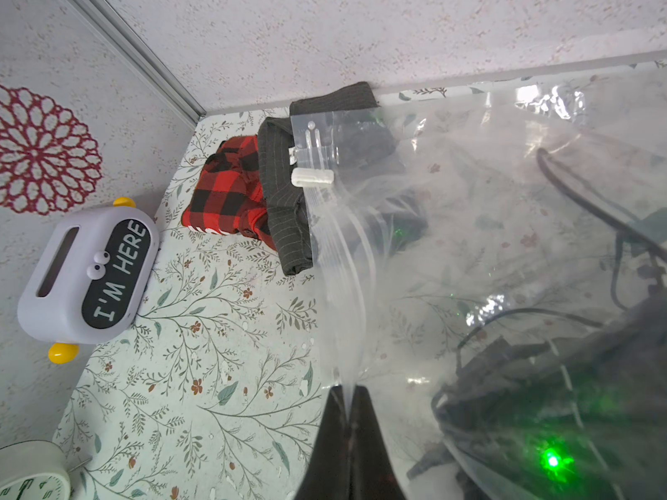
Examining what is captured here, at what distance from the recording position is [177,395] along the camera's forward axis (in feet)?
1.282

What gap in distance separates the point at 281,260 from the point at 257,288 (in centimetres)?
8.0

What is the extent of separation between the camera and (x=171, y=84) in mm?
598

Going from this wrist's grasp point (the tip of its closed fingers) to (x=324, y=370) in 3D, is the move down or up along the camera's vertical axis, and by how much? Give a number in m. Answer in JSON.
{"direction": "down", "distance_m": 0.081}

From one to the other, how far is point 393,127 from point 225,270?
325 millimetres

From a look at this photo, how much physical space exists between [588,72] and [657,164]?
143mm

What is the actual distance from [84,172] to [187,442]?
0.443 metres

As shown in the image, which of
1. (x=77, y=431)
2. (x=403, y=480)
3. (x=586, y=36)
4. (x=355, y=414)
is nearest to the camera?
(x=355, y=414)

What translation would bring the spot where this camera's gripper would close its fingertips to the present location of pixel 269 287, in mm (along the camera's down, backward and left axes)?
(-1, -304, 95)

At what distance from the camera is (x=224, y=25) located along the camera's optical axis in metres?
0.466

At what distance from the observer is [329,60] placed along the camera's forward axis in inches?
18.62

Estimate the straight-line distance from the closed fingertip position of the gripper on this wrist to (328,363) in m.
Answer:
0.244

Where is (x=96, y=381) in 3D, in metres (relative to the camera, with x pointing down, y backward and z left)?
(0.187, -0.452, 0.361)

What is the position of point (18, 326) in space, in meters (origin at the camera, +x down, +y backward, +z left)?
(0.106, -0.439, 0.463)

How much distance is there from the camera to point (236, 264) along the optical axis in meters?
0.437

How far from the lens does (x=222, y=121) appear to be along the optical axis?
23.30 inches

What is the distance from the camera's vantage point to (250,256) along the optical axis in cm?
43.2

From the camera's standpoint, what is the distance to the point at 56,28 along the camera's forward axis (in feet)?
1.488

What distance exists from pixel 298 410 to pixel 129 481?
243mm

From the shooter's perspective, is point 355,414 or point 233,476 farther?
point 233,476

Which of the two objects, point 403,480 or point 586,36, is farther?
point 586,36

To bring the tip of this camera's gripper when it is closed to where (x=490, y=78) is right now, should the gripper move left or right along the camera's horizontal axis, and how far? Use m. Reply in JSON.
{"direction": "right", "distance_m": 0.229}

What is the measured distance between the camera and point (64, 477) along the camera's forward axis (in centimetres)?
37.4

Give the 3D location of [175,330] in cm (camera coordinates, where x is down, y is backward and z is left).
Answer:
(11.2, -43.3, 23.4)

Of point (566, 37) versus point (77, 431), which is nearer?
point (566, 37)

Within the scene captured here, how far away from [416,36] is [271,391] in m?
0.500

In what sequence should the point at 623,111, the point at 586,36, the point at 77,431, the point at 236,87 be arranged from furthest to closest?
the point at 236,87
the point at 77,431
the point at 586,36
the point at 623,111
